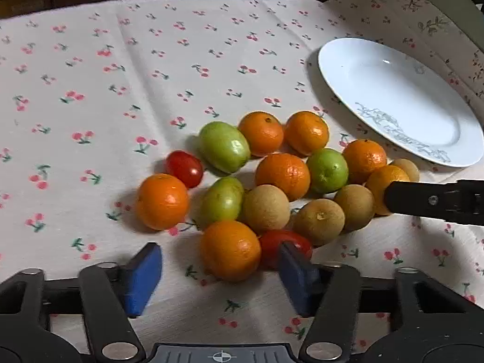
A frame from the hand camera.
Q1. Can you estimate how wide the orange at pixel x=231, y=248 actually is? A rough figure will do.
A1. 3 cm

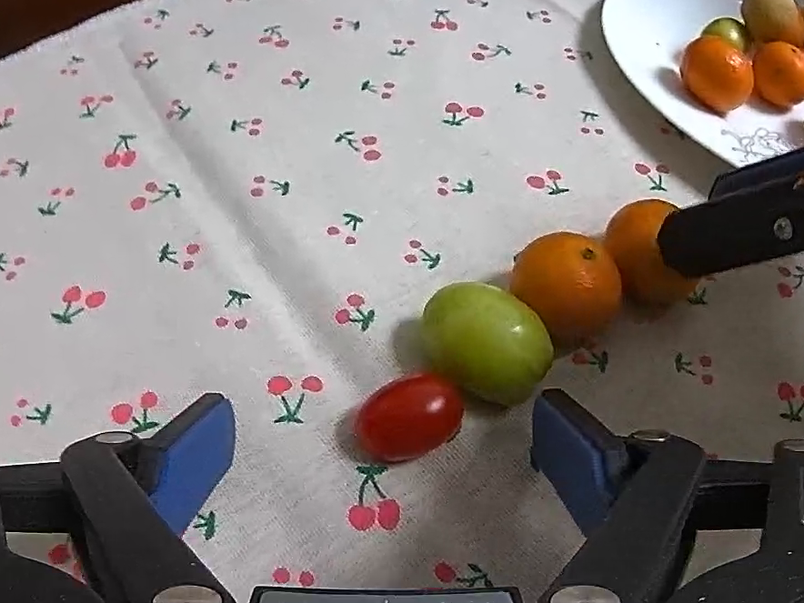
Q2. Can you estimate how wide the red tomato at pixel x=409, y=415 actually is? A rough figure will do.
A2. 2 cm

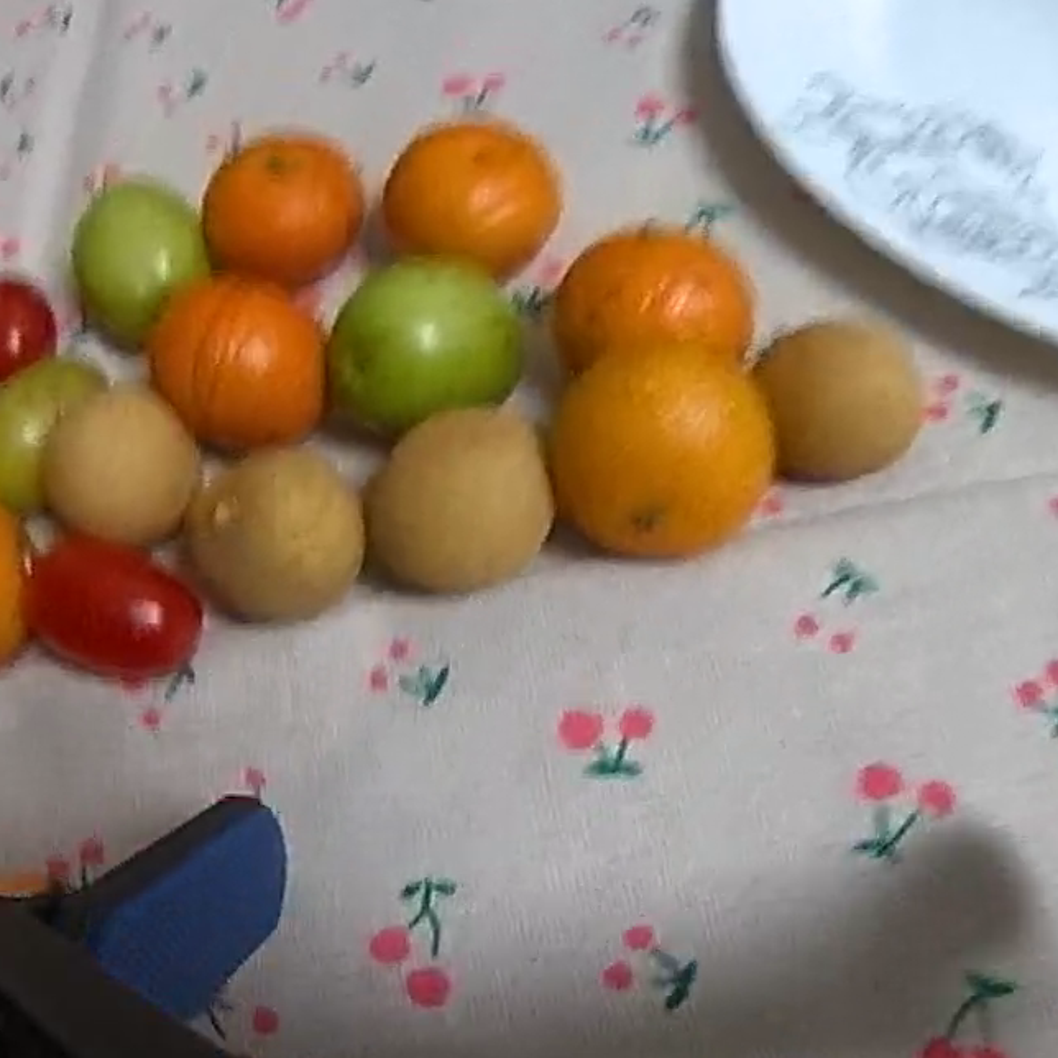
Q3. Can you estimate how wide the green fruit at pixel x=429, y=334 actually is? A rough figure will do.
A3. 3 cm

